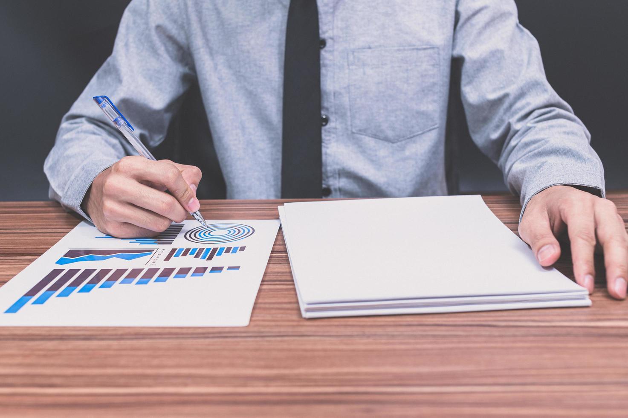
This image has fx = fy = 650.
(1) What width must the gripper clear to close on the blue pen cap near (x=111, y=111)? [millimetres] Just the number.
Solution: 11
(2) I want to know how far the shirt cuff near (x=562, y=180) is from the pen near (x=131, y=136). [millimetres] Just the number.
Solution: 379
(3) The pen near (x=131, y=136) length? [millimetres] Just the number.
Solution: 151
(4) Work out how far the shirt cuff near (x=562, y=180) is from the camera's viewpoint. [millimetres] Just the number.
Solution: 549
